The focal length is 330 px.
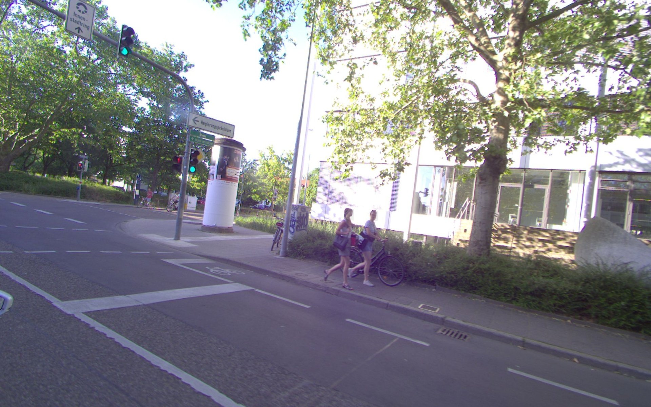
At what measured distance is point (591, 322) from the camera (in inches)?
259

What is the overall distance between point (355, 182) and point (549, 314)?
17.7 m

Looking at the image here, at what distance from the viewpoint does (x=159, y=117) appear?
31667 millimetres

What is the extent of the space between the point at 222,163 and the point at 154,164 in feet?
87.2

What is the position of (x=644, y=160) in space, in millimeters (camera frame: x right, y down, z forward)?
(15156, -2394, 15968)

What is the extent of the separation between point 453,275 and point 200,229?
1183 cm

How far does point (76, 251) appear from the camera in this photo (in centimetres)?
757

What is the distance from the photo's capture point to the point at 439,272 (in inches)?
319

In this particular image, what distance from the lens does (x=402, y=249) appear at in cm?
908

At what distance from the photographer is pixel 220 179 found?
15039 mm

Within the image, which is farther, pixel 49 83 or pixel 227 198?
pixel 49 83

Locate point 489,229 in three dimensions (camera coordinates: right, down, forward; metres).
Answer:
(3.95, 0.39, 8.11)

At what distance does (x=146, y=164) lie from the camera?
35897 mm

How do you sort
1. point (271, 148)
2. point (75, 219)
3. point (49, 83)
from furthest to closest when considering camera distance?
1. point (271, 148)
2. point (49, 83)
3. point (75, 219)

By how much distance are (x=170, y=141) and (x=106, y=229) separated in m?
29.6

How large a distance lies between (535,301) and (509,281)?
0.61 m

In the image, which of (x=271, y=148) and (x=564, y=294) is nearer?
(x=564, y=294)

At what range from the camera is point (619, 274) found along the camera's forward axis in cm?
658

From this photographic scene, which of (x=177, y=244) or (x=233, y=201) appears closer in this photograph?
(x=177, y=244)

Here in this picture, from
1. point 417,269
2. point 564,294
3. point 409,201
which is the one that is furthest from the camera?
point 409,201

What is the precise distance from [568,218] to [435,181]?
824 centimetres

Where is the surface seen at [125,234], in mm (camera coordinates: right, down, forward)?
(-7082, 746, 11755)

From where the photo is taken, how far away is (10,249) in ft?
22.3
